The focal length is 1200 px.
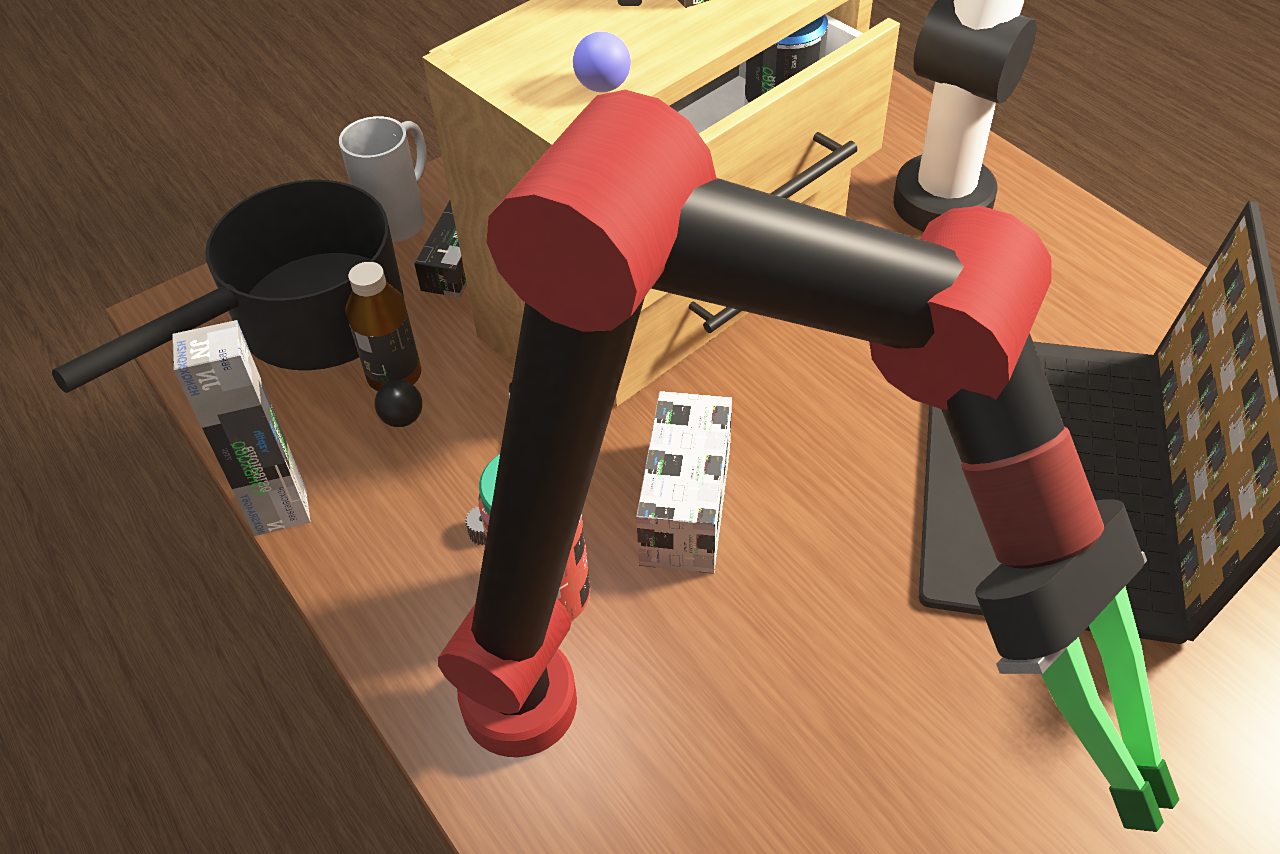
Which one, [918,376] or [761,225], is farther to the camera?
[918,376]

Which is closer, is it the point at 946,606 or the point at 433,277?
the point at 946,606

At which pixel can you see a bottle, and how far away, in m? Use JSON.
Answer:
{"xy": [381, 328], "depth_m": 1.061}

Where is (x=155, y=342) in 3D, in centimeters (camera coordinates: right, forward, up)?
(-41.8, 103.7, 7.3)

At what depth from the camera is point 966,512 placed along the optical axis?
39.44 inches

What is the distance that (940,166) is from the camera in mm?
1199

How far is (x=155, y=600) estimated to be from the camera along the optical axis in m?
2.11

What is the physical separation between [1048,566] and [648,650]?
0.43 meters

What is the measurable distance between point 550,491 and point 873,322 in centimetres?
19.1

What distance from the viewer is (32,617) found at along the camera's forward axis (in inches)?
82.37

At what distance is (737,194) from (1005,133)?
2.60 metres

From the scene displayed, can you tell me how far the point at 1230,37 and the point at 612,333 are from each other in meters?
3.15

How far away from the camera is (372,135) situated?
4.041 feet

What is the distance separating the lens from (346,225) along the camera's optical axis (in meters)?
1.22

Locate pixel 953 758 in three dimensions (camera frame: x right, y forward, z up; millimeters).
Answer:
(229, 877, -242)

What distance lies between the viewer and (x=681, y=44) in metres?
0.93

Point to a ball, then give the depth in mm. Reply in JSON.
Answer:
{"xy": [601, 61], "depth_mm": 861}

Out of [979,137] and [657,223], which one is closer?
[657,223]

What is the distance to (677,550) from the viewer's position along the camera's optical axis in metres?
0.97
